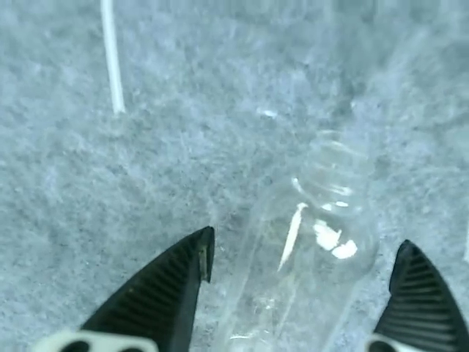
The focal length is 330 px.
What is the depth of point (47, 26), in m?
0.104
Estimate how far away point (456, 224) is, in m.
0.128
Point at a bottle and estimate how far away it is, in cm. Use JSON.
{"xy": [310, 243], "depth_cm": 13.4}
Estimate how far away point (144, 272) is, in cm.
9.8
